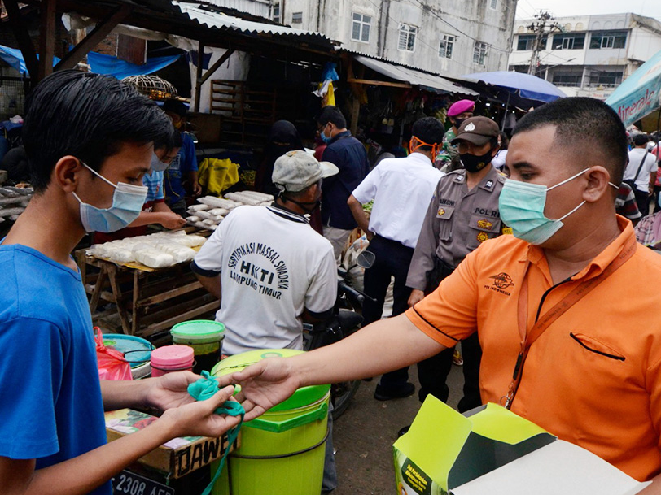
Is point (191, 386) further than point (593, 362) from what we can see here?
Yes

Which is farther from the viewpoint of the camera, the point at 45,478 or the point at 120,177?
the point at 120,177

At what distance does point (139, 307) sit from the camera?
414cm

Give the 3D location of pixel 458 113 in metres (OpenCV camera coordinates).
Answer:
(1.50, -1.57, 6.11)

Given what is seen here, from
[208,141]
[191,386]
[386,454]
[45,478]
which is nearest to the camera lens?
[45,478]

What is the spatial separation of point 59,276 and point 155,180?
12.1 feet

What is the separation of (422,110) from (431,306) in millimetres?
11055

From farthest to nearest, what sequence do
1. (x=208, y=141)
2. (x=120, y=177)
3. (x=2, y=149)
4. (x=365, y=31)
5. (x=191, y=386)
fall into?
(x=365, y=31) > (x=2, y=149) > (x=208, y=141) > (x=191, y=386) > (x=120, y=177)

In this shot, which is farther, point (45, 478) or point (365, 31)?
point (365, 31)

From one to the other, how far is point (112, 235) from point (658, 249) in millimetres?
4500

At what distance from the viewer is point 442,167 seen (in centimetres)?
739

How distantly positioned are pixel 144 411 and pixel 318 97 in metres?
8.41

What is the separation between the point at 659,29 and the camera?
4458 cm

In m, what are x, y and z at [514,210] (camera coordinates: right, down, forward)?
(0.57, -0.11, 1.63)

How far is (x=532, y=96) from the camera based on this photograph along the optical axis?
38.1 feet

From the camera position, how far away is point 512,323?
1537 mm

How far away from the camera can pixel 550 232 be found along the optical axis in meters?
1.56

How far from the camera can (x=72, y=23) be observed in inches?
285

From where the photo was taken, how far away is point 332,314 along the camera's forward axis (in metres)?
3.20

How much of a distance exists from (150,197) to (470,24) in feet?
91.2

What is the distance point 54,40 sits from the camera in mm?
5152

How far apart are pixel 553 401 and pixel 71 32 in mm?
11169

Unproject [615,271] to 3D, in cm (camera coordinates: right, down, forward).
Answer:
(76, 6, 139)
